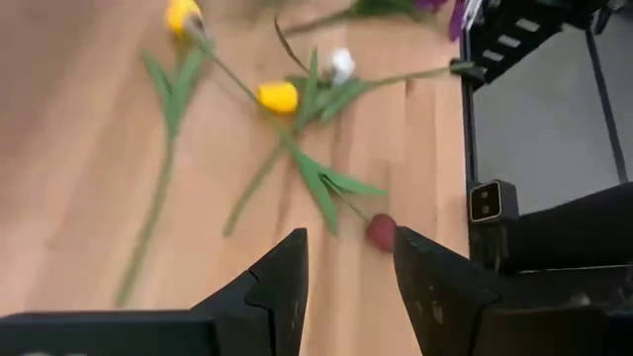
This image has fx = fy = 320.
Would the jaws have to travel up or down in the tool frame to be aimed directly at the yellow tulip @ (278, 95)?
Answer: Up.
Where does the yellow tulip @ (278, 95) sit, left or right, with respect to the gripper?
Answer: Left.
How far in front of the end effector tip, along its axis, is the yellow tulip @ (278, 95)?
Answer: Roughly 26.0cm.
